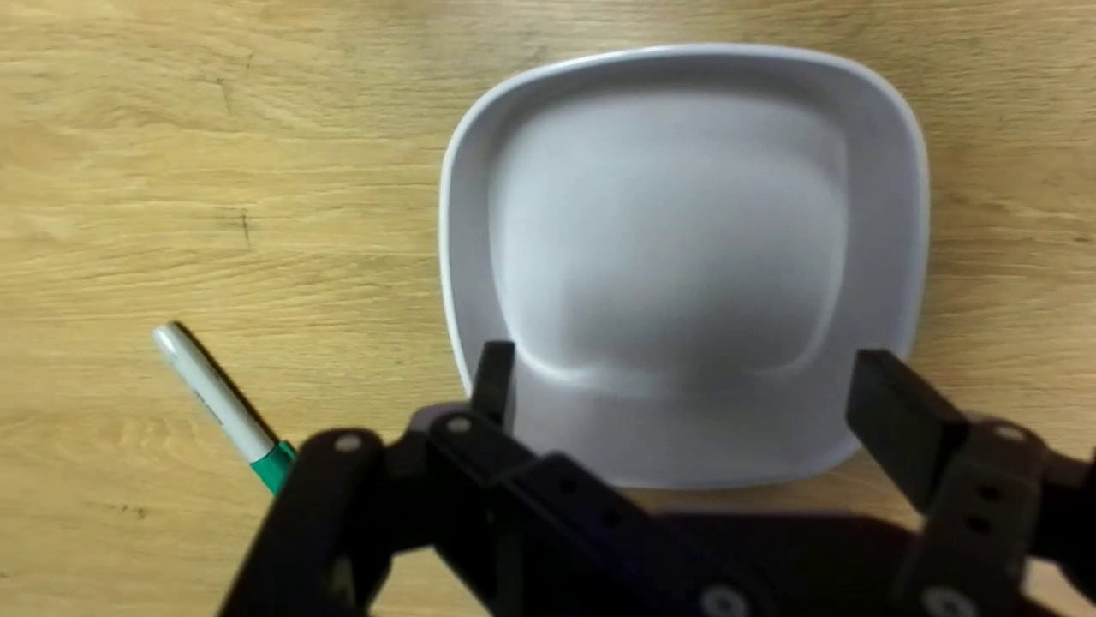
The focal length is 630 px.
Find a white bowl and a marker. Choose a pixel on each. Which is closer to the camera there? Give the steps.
White bowl: at (677, 214), depth ≈ 28.9 cm
Marker: at (213, 395), depth ≈ 33.7 cm
Compare the depths: 28.9 < 33.7
Answer: white bowl
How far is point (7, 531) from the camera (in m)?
0.415
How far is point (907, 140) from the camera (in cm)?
21.3
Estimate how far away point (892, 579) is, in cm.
8.4
